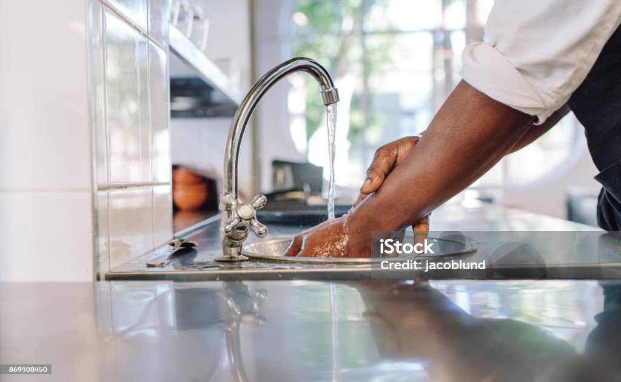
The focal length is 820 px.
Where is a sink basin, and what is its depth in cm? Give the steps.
Pixel: (282, 244)
Opposite edges: (243, 253), (474, 251)
Size in the image = √((474 - 243)² + (253 - 251)²) = 231 px
Actual size ≈ 34.1 cm
Depth = focal length · actual size / size in the image = 820 · 34.1 / 231 = 121.0 cm
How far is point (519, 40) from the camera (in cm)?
91.9
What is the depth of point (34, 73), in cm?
98.2
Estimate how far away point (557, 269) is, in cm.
97.5
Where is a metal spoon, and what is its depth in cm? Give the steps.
Pixel: (171, 252)
Opposite edges: (147, 265), (191, 240)
Size in the image = √((191 - 147)² + (265 - 240)²) = 51 px
Actual size ≈ 7.0 cm
Depth = focal length · actual size / size in the image = 820 · 7.0 / 51 = 112.5 cm
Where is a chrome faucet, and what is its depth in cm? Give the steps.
Pixel: (231, 195)
Opposite edges: (220, 260), (294, 59)
Size in the image = √((294 - 220)² + (260 - 59)²) = 214 px
Actual size ≈ 28.1 cm
Depth = focal length · actual size / size in the image = 820 · 28.1 / 214 = 107.7 cm
